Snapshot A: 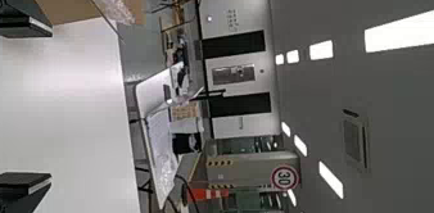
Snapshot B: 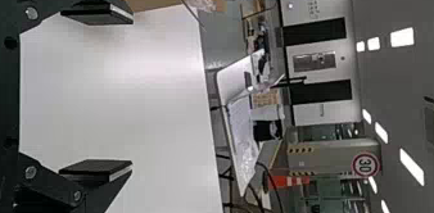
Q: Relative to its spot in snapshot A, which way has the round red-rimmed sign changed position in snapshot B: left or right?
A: right
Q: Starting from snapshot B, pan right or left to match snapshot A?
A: right
